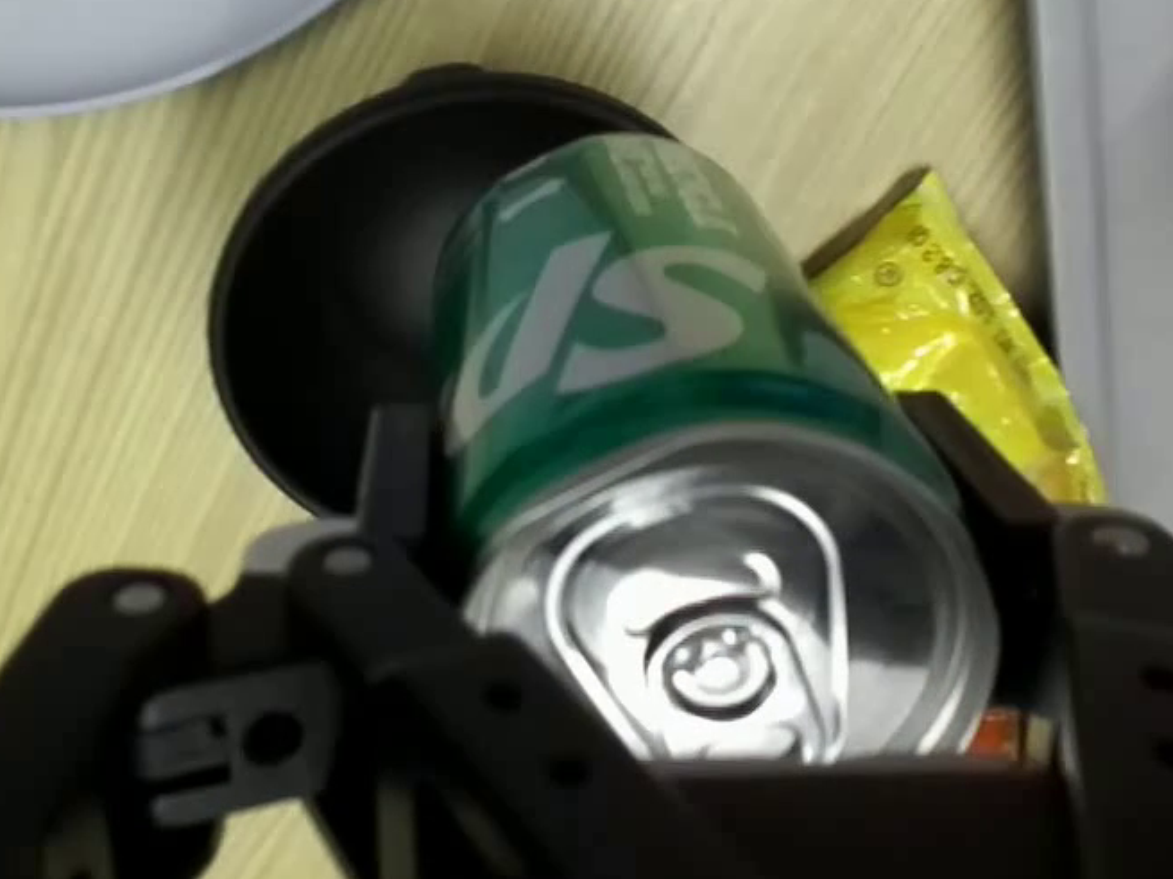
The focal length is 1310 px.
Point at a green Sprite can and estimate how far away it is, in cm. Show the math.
Position in the image: (704, 491)
Opposite edges: (452, 477), (912, 427)
Size in pixels = √((912 − 452)² + (477 − 427)²) = 463 px
Actual size ≈ 4.9 cm
Distance from the camera = focal length × actual size ÷ size in pixels = 1310 × 4.9 ÷ 463 = 13.9 cm
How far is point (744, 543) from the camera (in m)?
0.14
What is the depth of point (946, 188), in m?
0.34
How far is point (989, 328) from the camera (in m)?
0.34
